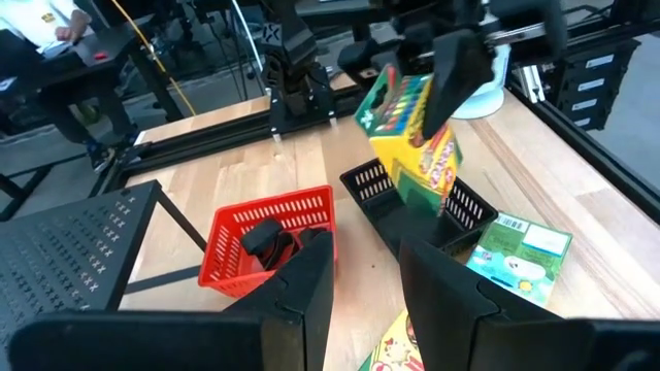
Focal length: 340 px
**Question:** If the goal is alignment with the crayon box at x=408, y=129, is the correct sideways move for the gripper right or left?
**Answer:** right

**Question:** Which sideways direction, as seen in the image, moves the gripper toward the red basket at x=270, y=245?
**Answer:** left

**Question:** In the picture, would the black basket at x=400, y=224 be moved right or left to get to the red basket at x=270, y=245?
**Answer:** left

